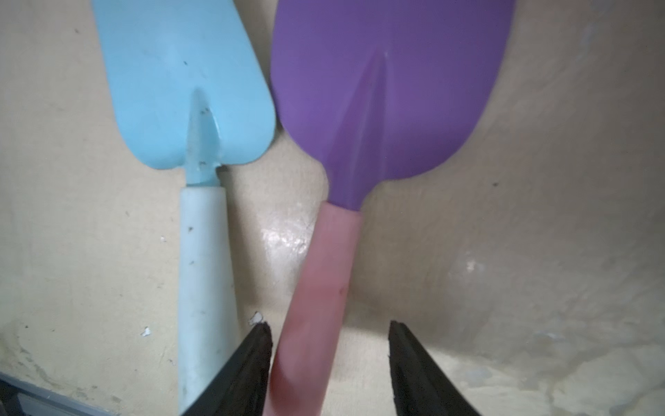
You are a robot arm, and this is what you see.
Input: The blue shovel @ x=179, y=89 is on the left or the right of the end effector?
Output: Left
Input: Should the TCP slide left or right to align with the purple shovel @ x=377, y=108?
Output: Right
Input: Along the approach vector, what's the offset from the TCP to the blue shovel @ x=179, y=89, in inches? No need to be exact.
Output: ~2 inches
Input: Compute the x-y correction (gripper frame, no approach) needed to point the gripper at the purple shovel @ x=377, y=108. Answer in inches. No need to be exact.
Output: 1 inch to the right; 3 inches up
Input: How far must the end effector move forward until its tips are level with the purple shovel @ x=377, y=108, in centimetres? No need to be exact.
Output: ~3 centimetres
